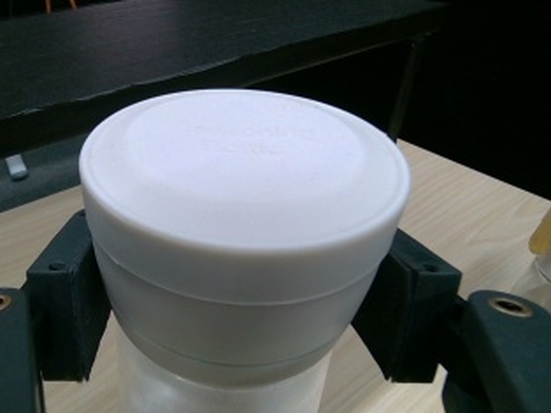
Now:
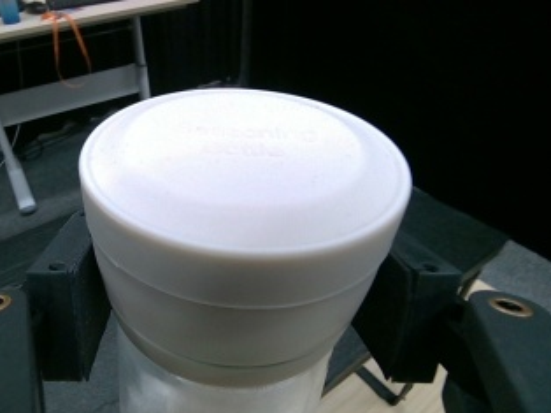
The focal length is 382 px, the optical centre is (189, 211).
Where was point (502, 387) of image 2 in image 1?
on the gripper
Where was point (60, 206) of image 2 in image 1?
[52, 173]
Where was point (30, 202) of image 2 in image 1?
[22, 168]
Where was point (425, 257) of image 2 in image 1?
on the gripper
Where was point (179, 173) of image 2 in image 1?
moved
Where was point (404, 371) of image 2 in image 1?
on the gripper
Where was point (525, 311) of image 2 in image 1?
on the gripper
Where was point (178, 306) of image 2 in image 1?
on the gripper
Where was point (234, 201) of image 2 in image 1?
moved
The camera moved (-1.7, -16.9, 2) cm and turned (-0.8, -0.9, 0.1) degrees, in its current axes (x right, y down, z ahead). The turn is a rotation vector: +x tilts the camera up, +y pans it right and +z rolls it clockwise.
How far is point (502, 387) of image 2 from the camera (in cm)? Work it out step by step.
Match in image 1: it moves with the camera, so can't triangulate
Depth ≈ 5.1 cm
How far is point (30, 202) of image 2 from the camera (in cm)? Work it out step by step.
Match in image 1: (22, 168)
Lens distortion: small
Corrected for the turn = (22, 168) rotated by (0.8, 0.9, -0.1) degrees = (29, 163)
Parallax in y = 163 - 202 = -39 px
Pixels from centre = 163 - 211 = -48 px
Depth = (focal length · move down - pixels from centre · move ahead) / parallax = (382 · (-16.9) - (-48) · 2) / (-39) = (-6455.8 - (-96)) / (-39) = -6359.8 / (-39) = 163.1 cm
